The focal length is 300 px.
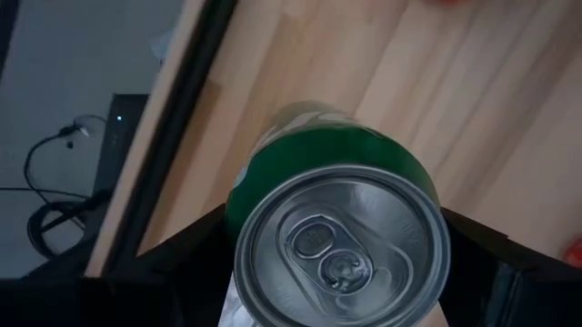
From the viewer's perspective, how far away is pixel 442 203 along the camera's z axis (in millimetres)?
270

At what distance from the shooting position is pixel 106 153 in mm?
637

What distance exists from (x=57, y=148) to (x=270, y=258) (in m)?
1.440

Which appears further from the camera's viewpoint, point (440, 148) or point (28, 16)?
point (28, 16)

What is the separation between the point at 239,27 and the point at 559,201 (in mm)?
325

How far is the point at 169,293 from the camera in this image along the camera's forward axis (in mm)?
61

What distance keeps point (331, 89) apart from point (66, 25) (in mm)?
1285

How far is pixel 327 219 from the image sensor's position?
3.06 inches

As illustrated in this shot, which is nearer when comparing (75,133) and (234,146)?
(234,146)

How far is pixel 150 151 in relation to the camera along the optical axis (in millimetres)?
258

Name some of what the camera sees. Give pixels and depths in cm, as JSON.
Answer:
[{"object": "green soda can", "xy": [341, 238], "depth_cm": 7.8}]

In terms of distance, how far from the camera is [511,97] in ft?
0.821

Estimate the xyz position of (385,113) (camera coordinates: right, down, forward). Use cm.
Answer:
(8.1, -4.7, 25.8)

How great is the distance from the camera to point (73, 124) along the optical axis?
114.3 centimetres

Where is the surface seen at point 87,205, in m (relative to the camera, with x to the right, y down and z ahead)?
(-0.460, 0.088, 0.653)

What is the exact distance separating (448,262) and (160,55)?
1210 millimetres

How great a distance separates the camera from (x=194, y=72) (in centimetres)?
24.7

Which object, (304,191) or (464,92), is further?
(464,92)
